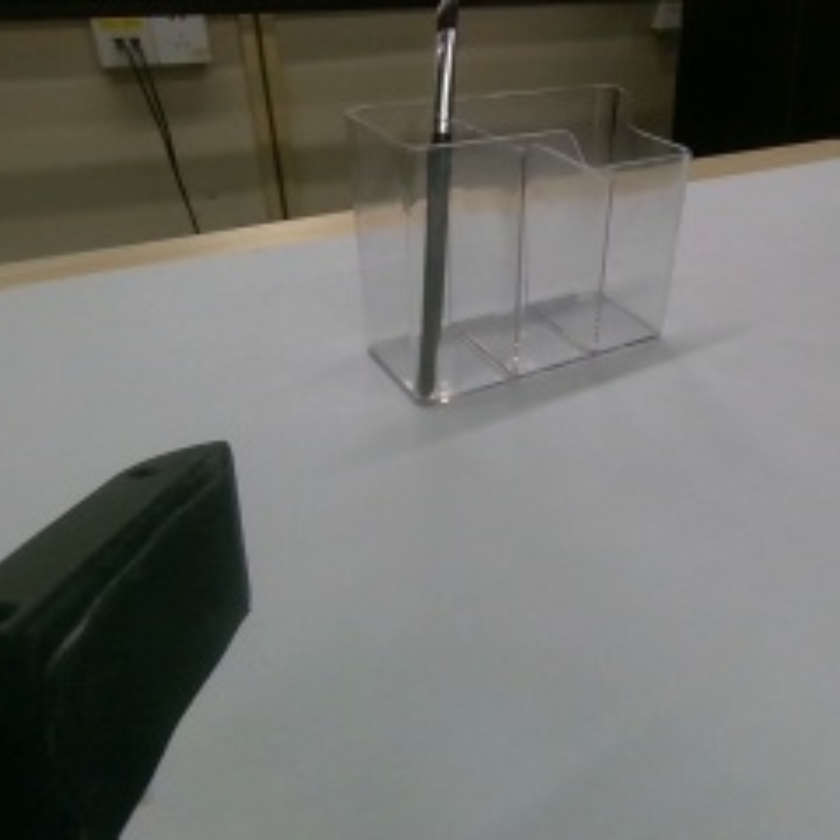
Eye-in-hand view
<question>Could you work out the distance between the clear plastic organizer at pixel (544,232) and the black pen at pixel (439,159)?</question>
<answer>2.1 inches.</answer>
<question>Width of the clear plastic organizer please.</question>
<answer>5.2 inches.</answer>
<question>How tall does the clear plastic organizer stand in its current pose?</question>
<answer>3.9 inches.</answer>
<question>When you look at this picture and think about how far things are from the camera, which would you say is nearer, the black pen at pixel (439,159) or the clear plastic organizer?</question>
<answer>The black pen.</answer>
